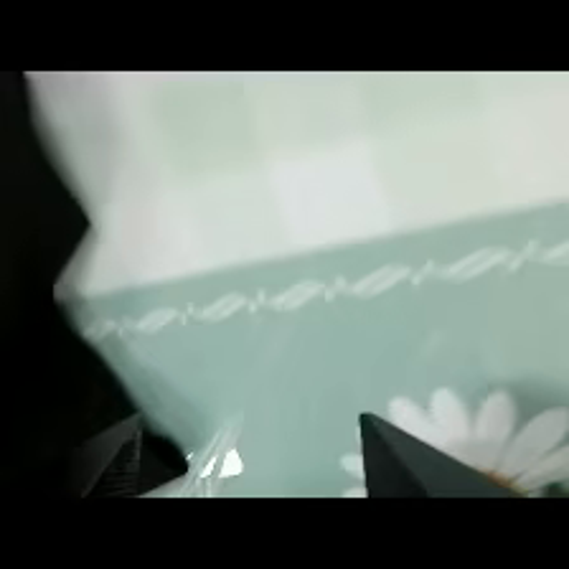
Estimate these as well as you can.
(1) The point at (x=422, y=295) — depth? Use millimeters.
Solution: 243 millimetres
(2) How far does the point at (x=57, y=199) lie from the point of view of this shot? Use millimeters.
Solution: 273 millimetres
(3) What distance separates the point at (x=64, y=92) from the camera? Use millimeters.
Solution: 251 millimetres
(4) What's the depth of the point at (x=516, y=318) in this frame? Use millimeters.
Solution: 235 millimetres
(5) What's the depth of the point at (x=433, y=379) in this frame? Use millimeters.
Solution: 259 millimetres
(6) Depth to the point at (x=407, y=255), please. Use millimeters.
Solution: 237 millimetres
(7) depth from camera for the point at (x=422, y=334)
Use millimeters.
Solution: 251 millimetres
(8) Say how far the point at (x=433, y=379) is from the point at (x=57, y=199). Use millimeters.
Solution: 191 millimetres
